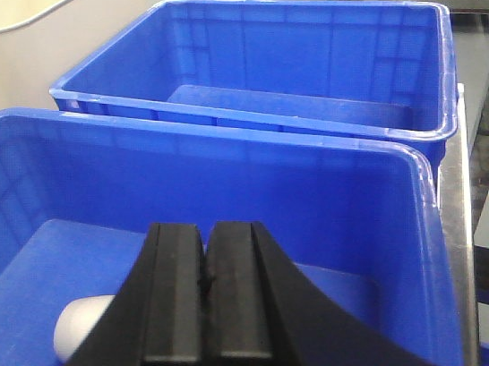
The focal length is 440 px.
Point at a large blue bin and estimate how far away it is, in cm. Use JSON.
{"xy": [360, 70], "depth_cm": 65.1}
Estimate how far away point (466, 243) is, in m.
0.44
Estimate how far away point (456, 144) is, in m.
0.57
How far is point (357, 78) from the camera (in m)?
0.66
